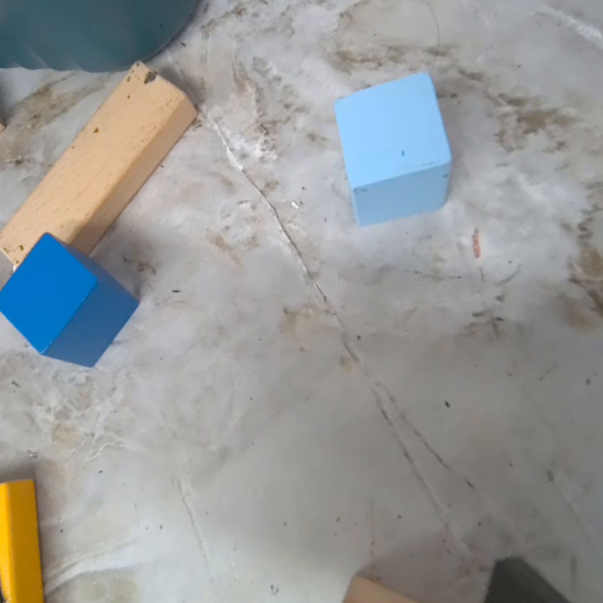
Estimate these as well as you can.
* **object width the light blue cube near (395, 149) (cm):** 2.9
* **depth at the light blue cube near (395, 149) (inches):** 6.0
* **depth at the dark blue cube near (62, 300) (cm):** 17.2
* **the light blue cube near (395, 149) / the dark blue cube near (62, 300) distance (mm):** 113
